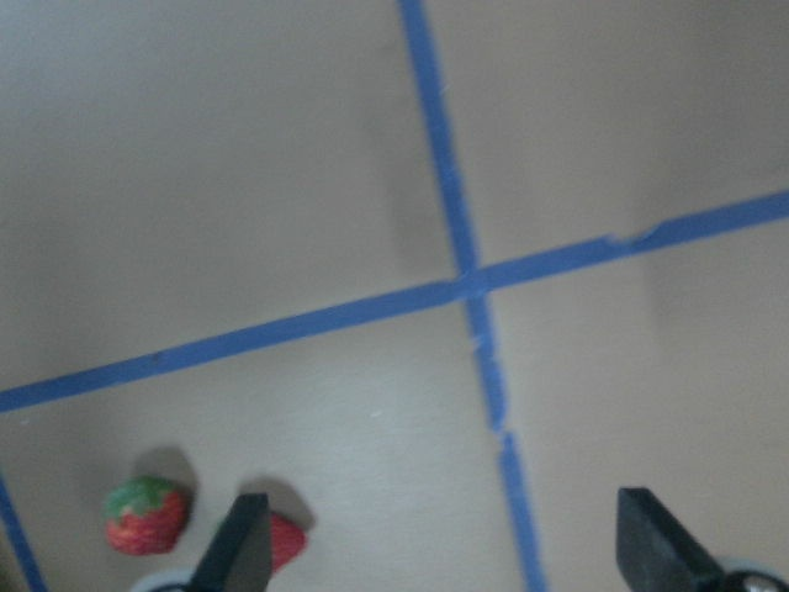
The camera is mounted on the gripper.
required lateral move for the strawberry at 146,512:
left
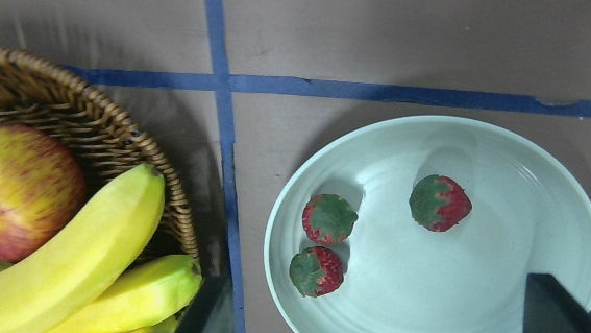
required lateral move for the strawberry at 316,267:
left
